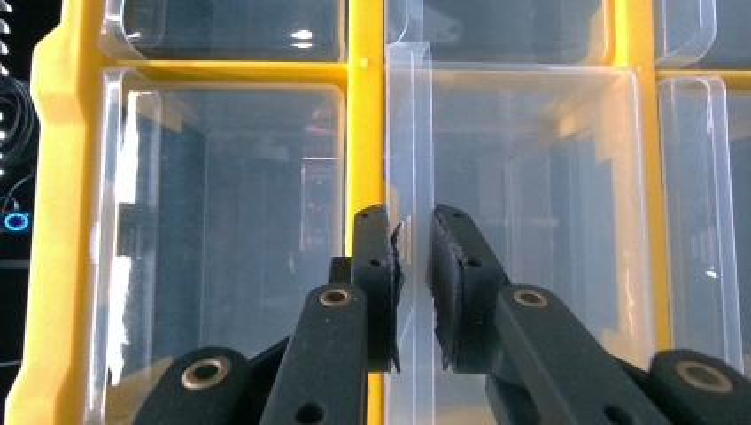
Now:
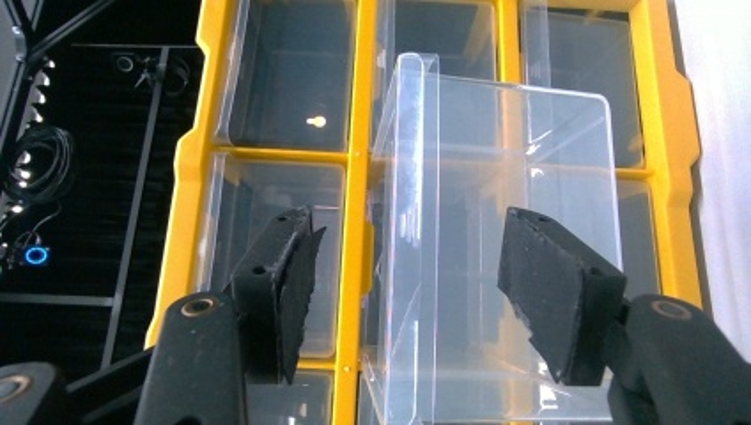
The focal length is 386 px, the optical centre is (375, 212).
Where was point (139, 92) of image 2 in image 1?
hidden
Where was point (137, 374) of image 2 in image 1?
on the gripper
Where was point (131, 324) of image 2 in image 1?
hidden
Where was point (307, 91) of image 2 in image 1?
out of view
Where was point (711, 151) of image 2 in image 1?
out of view
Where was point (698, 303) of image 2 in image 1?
out of view
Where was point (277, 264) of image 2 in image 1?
on the gripper
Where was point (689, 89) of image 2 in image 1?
out of view
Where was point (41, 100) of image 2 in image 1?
[4, 50]
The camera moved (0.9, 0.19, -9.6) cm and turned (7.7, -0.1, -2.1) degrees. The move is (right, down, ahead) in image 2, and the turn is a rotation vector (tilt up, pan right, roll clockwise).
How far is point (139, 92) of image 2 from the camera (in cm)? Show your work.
Match in image 1: hidden, so can't triangulate
Depth ≈ 197.4 cm
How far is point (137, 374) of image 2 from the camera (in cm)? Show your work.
Match in image 1: it moves with the camera, so can't triangulate
Depth ≈ 6.7 cm
